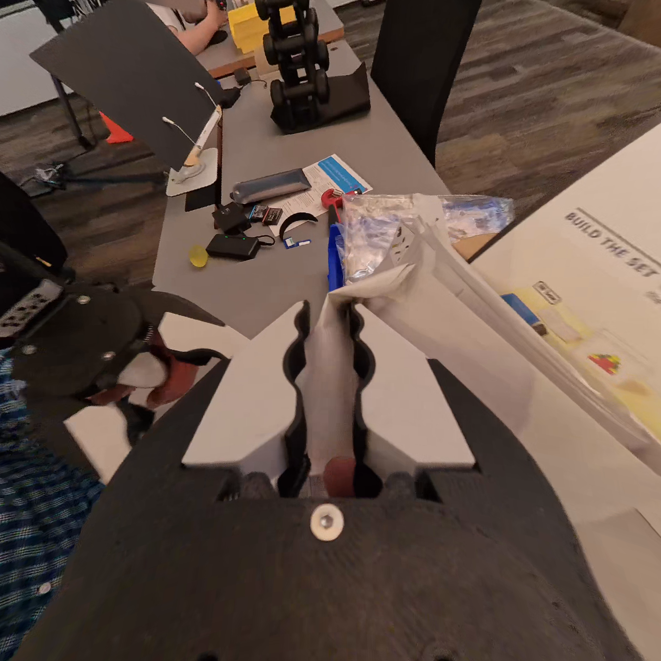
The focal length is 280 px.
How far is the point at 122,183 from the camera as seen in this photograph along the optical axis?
2381mm

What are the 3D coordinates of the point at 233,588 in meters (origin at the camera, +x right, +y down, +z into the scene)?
(-0.015, 0.039, 0.042)

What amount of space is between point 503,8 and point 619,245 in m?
4.425

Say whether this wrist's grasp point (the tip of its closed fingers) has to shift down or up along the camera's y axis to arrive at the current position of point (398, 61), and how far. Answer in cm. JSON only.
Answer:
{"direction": "up", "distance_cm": 86.9}

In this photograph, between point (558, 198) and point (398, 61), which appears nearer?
point (558, 198)

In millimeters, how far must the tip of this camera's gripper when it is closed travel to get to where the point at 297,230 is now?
591

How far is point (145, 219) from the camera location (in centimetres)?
204.9

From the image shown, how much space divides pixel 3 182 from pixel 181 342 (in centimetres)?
167.0

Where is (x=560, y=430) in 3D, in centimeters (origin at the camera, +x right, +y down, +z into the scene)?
(9.0, 3.9, 10.9)

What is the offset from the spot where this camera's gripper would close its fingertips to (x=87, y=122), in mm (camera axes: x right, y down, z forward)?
(-2792, -2369, 3030)

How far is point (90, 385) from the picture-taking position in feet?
0.557

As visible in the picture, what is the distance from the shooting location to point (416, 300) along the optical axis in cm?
14.7

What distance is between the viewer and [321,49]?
937 mm

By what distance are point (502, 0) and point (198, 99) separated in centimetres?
401.5

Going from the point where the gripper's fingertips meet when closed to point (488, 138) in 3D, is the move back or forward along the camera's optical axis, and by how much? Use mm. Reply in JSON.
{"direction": "forward", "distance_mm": 1660}

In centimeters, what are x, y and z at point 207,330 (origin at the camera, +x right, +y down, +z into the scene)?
(-8.5, 0.0, 19.3)

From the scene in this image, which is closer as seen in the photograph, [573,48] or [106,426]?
[106,426]

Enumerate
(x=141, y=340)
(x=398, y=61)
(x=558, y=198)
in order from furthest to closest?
(x=398, y=61) > (x=141, y=340) > (x=558, y=198)

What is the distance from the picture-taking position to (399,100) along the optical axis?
36.57 inches

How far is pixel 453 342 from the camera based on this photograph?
5.34 inches

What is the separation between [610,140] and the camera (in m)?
1.604

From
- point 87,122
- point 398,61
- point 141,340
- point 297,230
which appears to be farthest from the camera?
point 87,122

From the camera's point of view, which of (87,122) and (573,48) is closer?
(573,48)

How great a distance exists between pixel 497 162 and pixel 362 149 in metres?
1.362

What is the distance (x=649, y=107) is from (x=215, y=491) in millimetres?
2887

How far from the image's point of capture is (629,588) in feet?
0.341

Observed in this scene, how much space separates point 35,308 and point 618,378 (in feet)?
0.965
